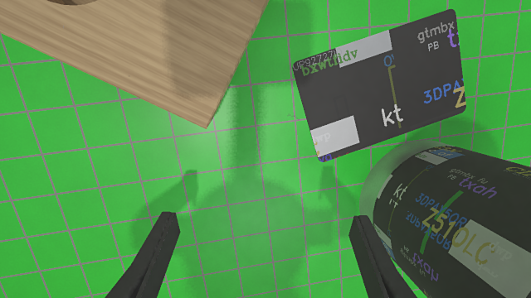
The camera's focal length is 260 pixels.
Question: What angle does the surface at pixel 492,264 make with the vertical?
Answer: 0°.

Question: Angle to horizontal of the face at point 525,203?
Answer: 90°.

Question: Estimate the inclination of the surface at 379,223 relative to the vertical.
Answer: 0°.

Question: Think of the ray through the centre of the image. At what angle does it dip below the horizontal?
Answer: 74°.

